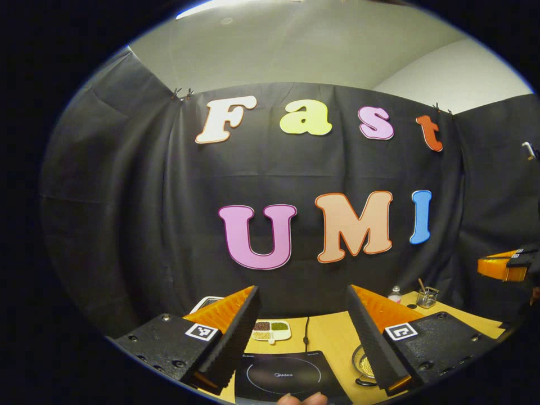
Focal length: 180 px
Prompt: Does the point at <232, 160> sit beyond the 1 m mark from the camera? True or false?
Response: false

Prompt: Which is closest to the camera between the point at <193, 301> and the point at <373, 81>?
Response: the point at <193, 301>

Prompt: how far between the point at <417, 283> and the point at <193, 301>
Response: 1.156 m

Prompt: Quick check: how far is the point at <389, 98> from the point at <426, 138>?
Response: 0.325 m

